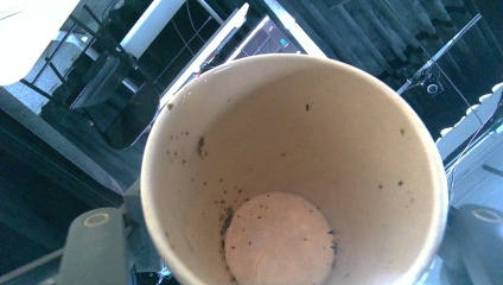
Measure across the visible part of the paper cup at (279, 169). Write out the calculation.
Actual size ~ 7.9 cm
Edges: (141, 169), (443, 169)
Size in the image = 443 - 141 = 302 px
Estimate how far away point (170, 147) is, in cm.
8.0
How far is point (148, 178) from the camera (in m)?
0.07
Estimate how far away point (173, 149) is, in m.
0.08
